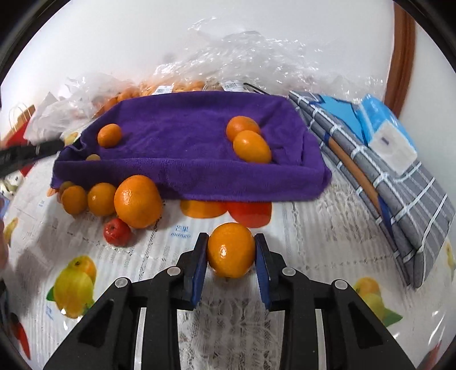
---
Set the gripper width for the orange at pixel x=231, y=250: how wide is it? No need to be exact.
3 centimetres.
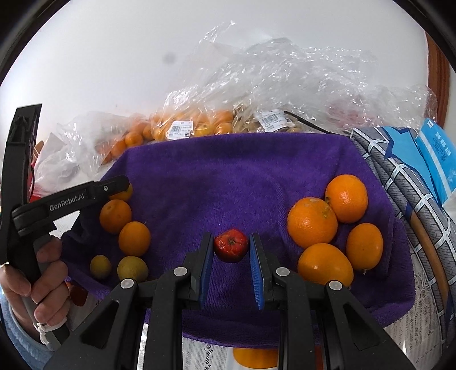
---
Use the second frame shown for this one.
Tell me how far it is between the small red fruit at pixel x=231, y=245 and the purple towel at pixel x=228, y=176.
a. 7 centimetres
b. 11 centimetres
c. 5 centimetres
b.
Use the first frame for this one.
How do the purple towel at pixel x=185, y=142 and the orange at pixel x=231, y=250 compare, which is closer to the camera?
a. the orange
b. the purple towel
a.
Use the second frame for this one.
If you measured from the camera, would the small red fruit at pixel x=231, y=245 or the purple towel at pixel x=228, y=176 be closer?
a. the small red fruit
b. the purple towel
a.
